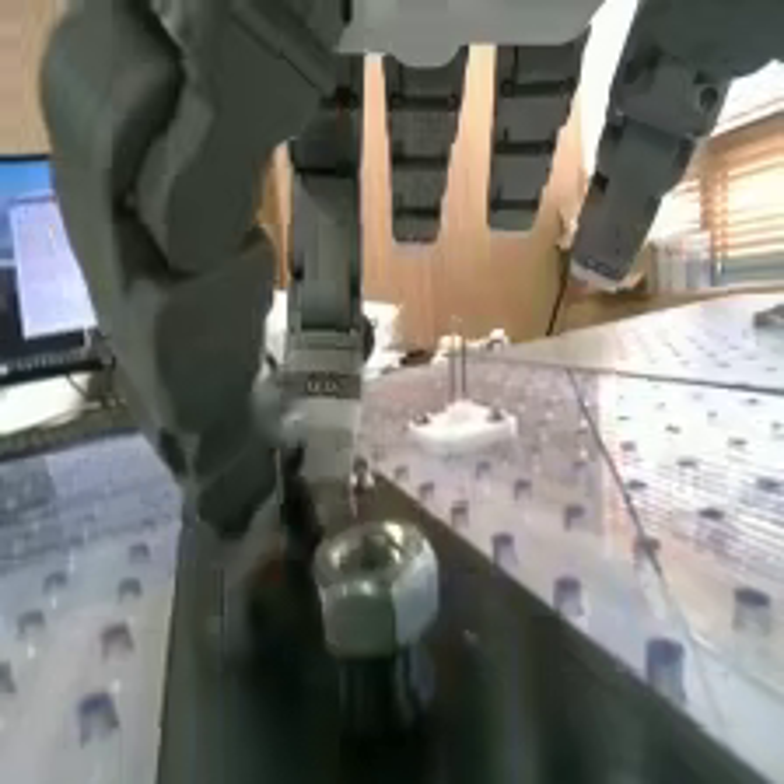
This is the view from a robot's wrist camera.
Estimate the nut at 376,582's real width, not how big it looks in the image. Round it. Don't use digits. Answer: two centimetres
